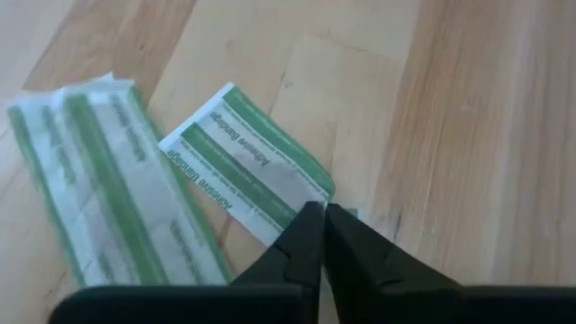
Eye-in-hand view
Along the viewing direction, how far away is the spot at x=146, y=320 (cm)? Round it. Leave out the unit.
=> 4
What's the depth of the spot at x=289, y=172 in this frame (cm)? Round it. Leave out the unit.
=> 11
Which is the more faraway one, the spot at x=437, y=102 or the spot at x=371, y=275?
=> spot at x=437, y=102
